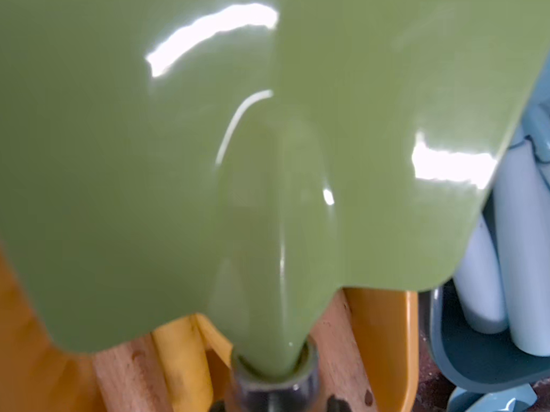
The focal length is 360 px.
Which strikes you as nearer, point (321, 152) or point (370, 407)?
point (321, 152)

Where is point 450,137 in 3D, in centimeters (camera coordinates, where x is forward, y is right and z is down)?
(5.5, 2.7, -1.0)

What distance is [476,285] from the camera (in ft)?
0.614

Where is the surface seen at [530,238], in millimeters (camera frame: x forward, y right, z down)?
(170, 123, 15)

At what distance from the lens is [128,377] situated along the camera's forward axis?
13.3 cm

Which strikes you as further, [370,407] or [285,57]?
[370,407]

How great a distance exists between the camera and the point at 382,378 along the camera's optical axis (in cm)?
16.9

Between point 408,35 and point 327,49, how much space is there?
0.42 inches

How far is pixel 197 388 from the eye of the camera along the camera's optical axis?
6.27 inches

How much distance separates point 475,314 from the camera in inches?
7.65

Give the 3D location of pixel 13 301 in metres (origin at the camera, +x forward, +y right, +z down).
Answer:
(0.143, -0.103, 0.036)

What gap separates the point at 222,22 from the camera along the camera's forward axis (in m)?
0.044

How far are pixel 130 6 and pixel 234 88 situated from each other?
15 mm

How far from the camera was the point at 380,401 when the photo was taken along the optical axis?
0.167 meters

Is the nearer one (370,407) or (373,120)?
(373,120)

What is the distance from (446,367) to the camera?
0.531 ft

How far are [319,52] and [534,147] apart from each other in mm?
173

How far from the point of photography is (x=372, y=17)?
46 millimetres
